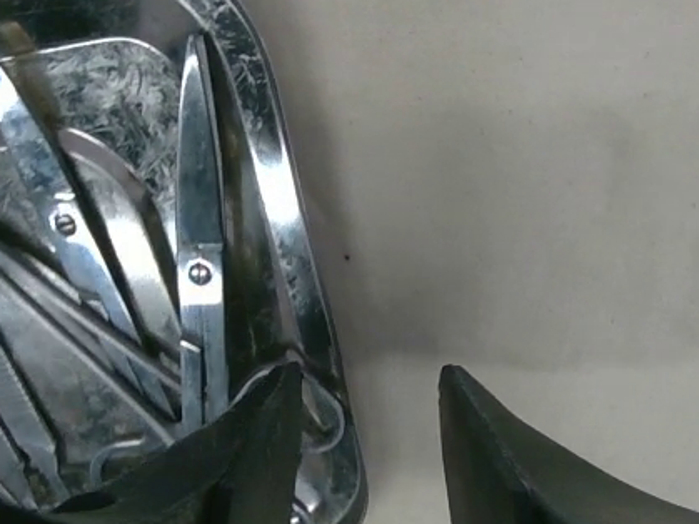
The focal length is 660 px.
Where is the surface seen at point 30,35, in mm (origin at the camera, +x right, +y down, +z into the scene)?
(-64, -45, 136)

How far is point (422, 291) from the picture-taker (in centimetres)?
15.2

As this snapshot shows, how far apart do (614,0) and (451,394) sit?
0.081 metres

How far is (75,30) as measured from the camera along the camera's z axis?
5.32 inches

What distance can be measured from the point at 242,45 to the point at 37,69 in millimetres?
44

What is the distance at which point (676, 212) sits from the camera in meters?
0.140

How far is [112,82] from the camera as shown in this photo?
0.456 ft

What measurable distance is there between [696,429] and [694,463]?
0.036 feet

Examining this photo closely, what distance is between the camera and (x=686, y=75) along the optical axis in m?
0.129

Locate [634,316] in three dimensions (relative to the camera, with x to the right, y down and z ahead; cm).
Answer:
(6.7, 1.3, 15.0)

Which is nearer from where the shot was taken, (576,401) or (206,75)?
(206,75)

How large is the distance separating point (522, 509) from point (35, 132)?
4.95 inches

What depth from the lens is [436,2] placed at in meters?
0.128

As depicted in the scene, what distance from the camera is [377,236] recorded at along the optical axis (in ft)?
0.485

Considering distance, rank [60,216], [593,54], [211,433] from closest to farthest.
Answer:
[211,433], [593,54], [60,216]

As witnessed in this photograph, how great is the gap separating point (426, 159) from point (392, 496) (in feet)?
0.310

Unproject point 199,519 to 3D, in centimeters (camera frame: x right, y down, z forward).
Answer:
(-1.5, 2.6, 6.6)

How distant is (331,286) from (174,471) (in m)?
0.074

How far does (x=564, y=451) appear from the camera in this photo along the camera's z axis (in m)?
0.092

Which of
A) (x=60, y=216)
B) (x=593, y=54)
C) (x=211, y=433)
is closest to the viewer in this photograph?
(x=211, y=433)

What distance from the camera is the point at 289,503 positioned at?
12.6 cm

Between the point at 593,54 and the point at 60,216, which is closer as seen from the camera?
the point at 593,54
